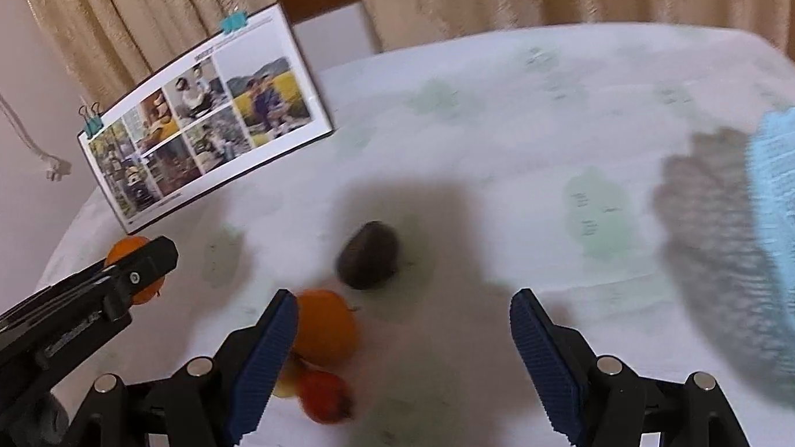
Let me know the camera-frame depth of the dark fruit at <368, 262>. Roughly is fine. 19 centimeters.
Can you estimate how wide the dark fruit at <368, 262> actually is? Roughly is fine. 4 centimeters.
